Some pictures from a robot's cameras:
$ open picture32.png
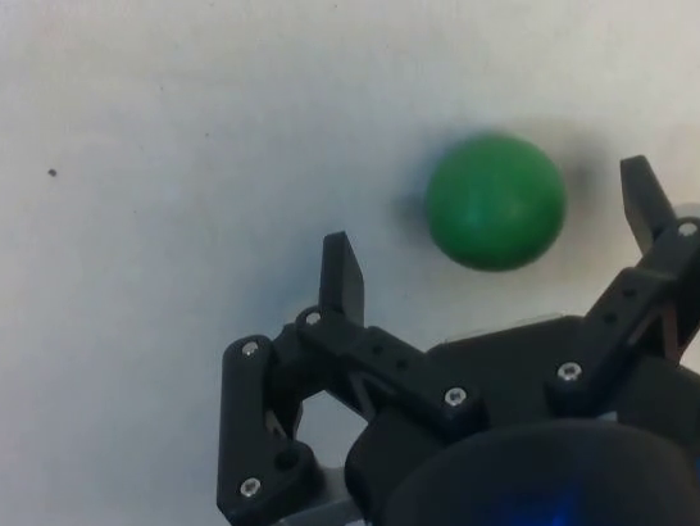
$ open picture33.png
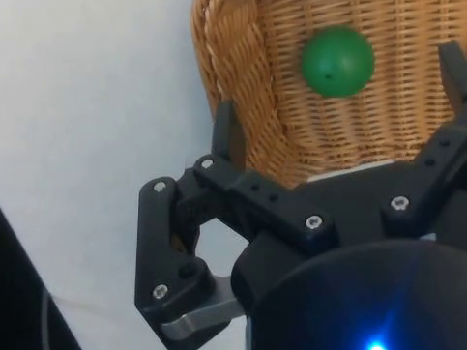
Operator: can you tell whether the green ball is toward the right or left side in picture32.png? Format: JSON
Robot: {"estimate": "right"}
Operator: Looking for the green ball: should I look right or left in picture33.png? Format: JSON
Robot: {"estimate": "right"}
